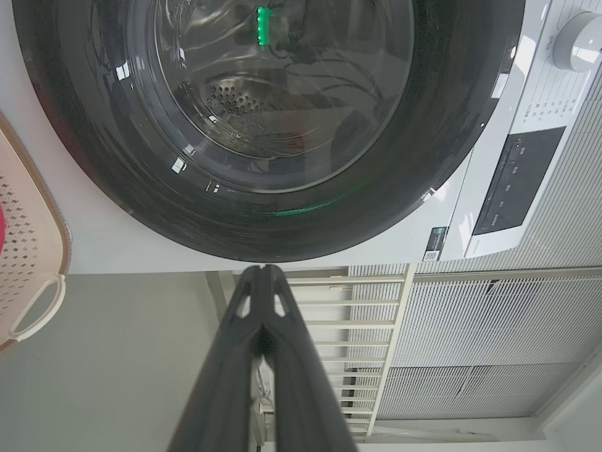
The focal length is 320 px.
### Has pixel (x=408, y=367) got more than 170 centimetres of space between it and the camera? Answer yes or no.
yes

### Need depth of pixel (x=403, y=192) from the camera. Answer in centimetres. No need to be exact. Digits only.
42

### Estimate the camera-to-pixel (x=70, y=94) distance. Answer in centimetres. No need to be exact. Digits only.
33

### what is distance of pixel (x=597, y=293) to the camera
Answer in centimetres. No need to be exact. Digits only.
187

